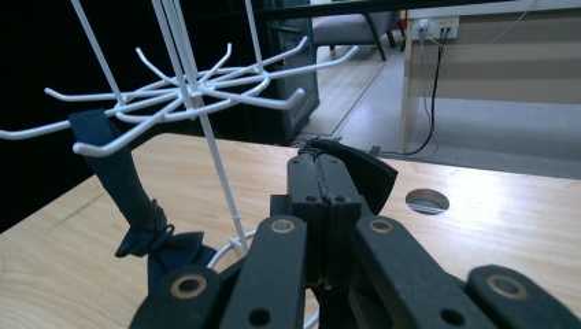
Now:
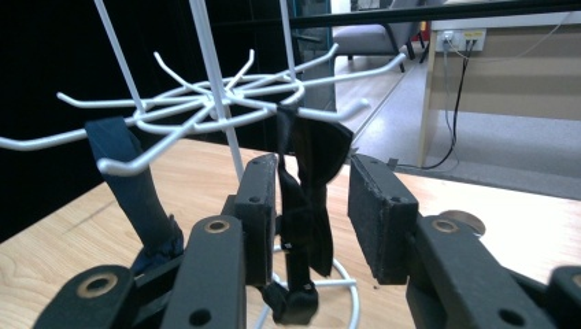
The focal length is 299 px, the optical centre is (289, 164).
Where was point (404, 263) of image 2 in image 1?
on the gripper
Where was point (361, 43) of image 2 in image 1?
[342, 32]
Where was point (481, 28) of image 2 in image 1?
[455, 15]
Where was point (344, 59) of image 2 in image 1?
[326, 49]
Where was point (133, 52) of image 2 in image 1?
[111, 48]
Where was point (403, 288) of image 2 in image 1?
hidden
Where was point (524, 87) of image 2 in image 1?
[496, 72]
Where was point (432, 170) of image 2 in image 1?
[413, 156]
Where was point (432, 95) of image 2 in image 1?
[410, 82]
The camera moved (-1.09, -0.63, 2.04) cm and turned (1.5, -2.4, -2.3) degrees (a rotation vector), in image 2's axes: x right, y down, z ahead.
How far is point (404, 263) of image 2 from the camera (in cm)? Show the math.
Same point in image 1: it moves with the camera, so can't triangulate
Estimated depth ≈ 7.8 cm
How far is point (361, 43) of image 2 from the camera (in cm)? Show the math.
Same point in image 1: (342, 32)
Lens distortion: small
With the camera's turn undone = (342, 32) rotated by (-1.5, 2.4, 2.3) degrees = (359, 43)
Parallax in x = 359 - 361 = -2 px, too small to triangulate
Estimated depth ≈ 273.4 cm
